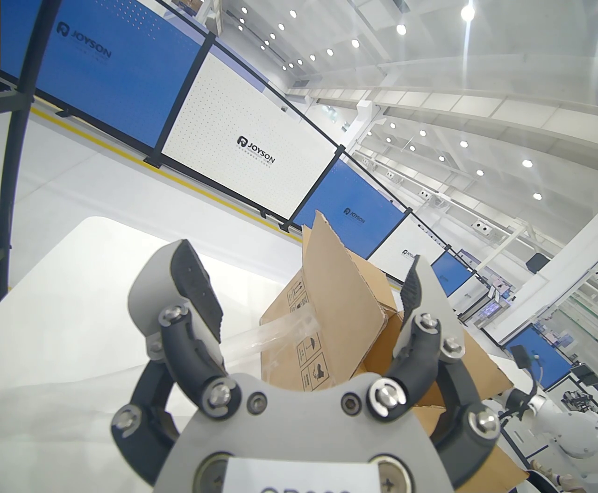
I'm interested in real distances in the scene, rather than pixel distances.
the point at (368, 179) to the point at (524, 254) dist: 282.0 inches
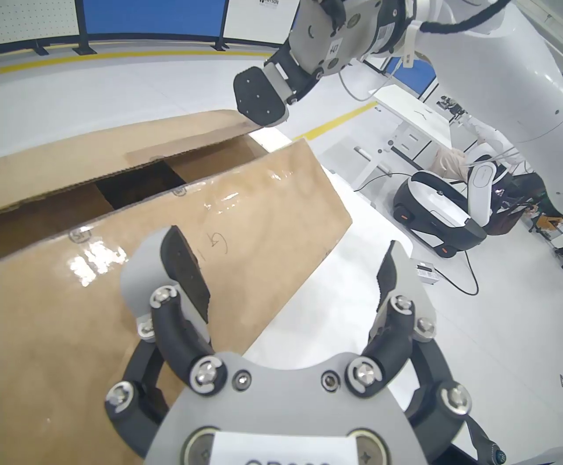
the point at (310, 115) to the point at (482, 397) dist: 110.6 inches
